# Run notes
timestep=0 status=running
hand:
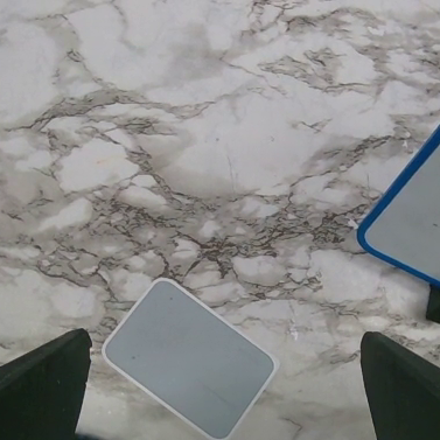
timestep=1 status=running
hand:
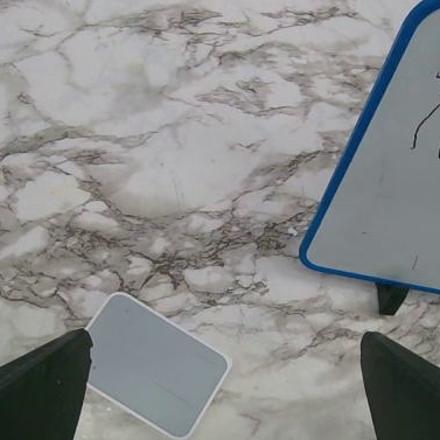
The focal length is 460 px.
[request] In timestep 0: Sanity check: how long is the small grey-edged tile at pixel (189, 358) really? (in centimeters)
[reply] 10.2cm
